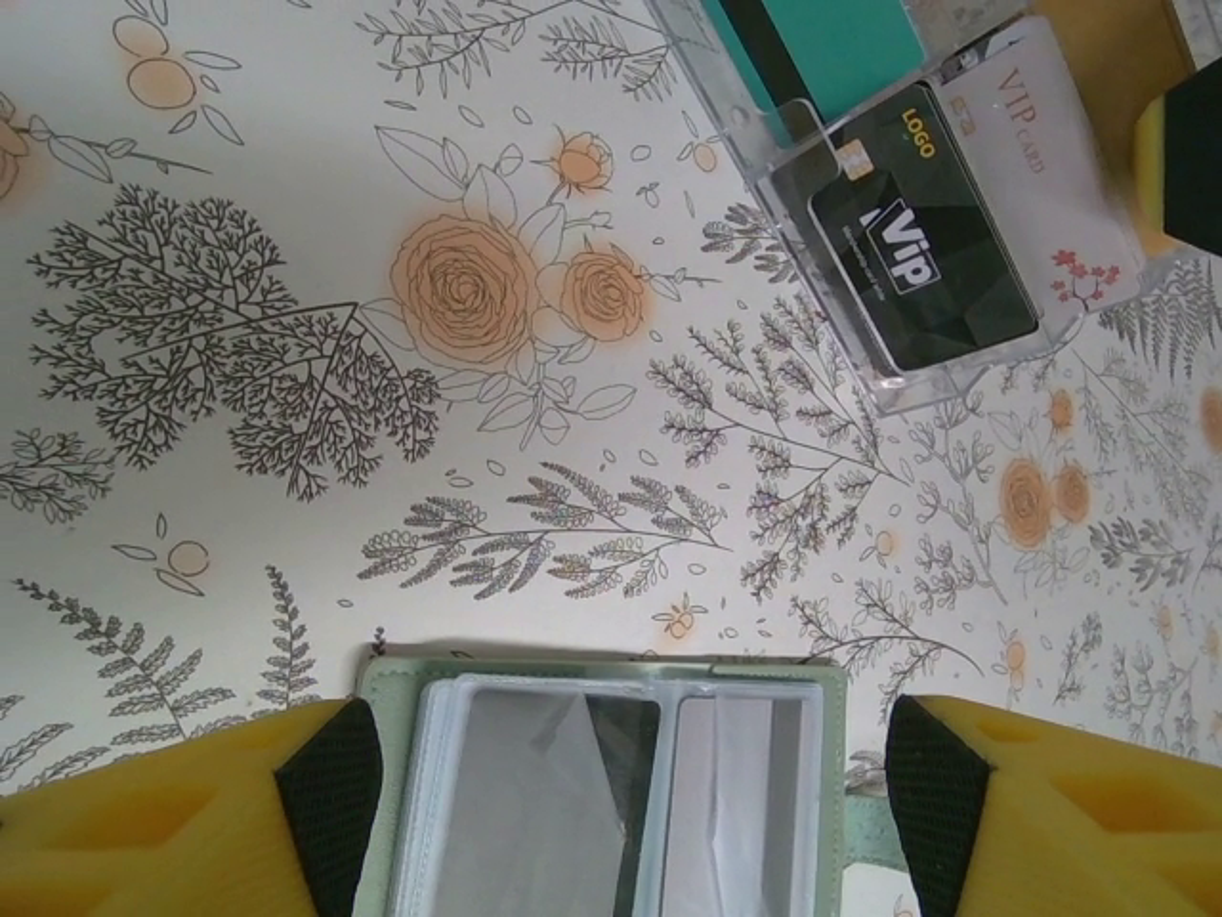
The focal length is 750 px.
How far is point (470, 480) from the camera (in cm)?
18.9
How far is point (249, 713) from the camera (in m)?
0.16
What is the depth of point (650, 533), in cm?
21.6
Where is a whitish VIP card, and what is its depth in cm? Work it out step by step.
Position in the image: (1016, 115)
Edges: (989, 49), (1097, 308)
Span in the image = √((1097 - 989)² + (308 - 49)²) = 281 px
Physical span ≈ 8.7 cm
Distance from the camera = focal length × physical span / span in the image = 750 × 8.7 / 281 = 23.2 cm
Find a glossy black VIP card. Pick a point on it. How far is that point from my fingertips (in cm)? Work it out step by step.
Where the fingertips would meet: pixel (631, 732), depth ≈ 9.4 cm
Glossy black VIP card: pixel (905, 220), depth ≈ 23.7 cm
Forward = object depth - fingertip depth = 23.7 - 9.4 = 14.3 cm
Right of the fingertips ≈ 9.1 cm
Down from the fingertips ≈ -11.1 cm
Distance = √(forward² + right² + down²) = √(14.3² + 9.1² + (-11.1)²) = 20.3 cm
